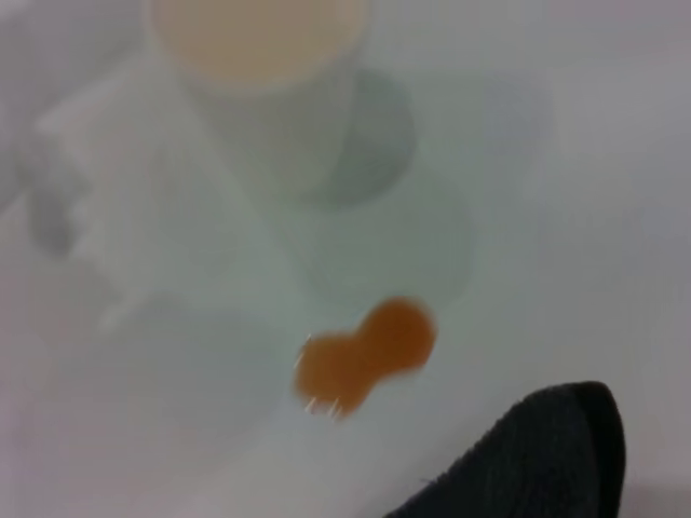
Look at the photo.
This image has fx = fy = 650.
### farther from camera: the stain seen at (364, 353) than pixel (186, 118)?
No.

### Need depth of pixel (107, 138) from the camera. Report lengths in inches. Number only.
11.7

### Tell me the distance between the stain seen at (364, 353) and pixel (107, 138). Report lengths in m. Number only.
0.153

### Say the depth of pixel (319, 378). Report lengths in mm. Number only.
253

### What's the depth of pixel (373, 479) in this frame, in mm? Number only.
238

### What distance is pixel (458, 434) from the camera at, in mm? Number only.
245

